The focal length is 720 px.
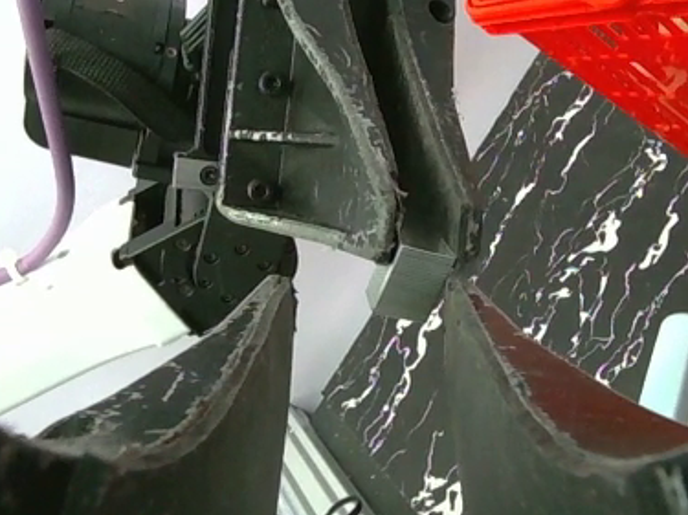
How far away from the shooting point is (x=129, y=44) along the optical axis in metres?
0.264

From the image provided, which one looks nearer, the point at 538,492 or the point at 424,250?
the point at 538,492

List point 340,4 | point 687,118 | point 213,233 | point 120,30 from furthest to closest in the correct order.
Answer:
point 687,118, point 213,233, point 120,30, point 340,4

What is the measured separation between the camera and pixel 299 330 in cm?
84.0

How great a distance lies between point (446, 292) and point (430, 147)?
3.8cm

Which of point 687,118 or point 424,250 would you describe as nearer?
point 424,250

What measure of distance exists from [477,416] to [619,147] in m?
0.606

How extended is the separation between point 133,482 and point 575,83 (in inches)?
29.69

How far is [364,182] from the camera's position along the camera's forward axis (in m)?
0.151

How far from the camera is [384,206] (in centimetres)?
14.0

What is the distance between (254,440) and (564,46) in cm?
42.9

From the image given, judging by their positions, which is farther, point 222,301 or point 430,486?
point 430,486

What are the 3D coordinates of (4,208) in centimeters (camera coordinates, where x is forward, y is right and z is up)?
(67.9, -31.5, 4.7)

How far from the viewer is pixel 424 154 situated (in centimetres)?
15.9

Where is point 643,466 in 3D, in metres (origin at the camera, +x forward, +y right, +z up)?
(0.043, 0.018, -0.012)

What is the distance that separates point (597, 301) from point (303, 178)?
45.9 centimetres

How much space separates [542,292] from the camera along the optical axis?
637mm

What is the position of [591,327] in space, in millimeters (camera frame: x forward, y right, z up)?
(579, 201, -56)

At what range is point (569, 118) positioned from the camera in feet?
2.338

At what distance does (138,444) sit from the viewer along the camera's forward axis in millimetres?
71

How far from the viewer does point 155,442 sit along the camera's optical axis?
0.072 meters

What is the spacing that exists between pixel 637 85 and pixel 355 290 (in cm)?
44.4

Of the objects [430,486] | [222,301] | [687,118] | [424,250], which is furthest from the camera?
[430,486]
